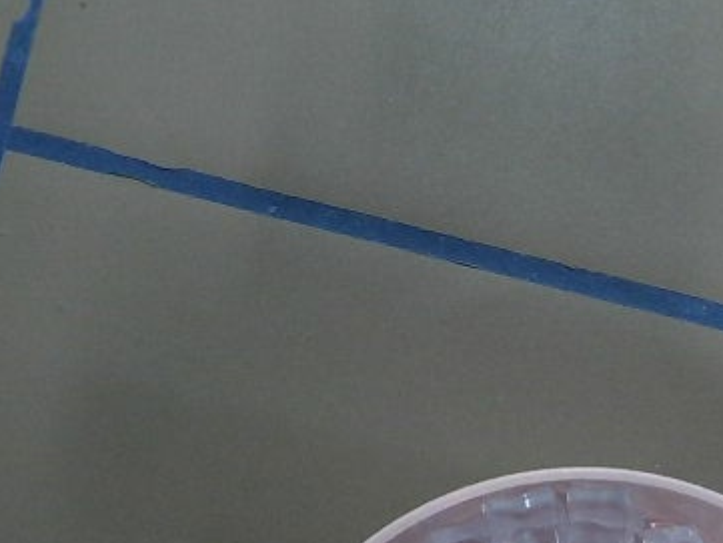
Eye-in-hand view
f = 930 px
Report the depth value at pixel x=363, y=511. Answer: about 14.0 in
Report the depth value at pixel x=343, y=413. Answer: about 14.2 in
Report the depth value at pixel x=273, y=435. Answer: about 14.3 in
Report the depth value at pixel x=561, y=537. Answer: about 11.3 in
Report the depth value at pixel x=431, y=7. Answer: about 14.6 in
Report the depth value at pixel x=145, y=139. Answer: about 14.8 in
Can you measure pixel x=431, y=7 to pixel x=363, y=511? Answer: about 7.9 in
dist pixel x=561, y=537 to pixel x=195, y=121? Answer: about 8.4 in
